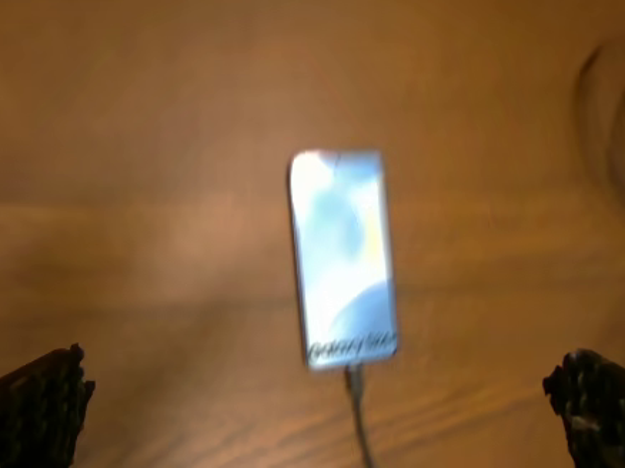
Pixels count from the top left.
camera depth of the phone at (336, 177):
37.2 centimeters
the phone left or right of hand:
right
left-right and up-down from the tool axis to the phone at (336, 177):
2.3 centimeters to the right and 6.7 centimeters down
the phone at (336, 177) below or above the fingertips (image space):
above
